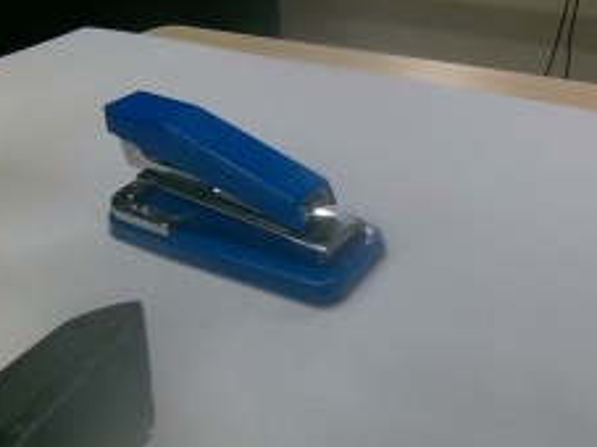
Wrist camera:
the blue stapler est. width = 0.059 m.
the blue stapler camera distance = 0.245 m.
